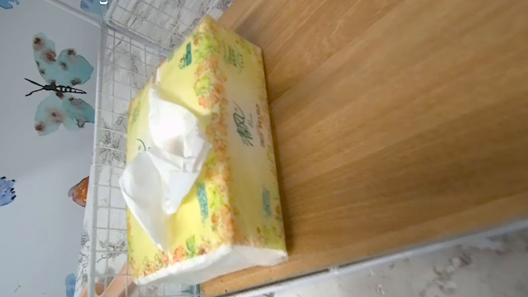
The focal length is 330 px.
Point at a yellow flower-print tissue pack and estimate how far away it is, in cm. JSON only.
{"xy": [167, 184], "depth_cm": 16.4}
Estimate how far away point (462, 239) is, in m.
0.12
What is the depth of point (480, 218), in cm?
11.4
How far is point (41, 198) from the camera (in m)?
0.53
